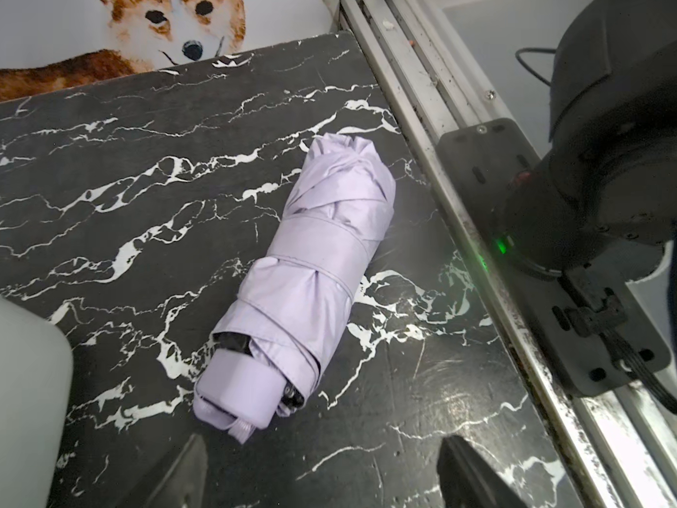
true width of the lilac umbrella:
57 mm
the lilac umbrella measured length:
162 mm
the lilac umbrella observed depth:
153 mm
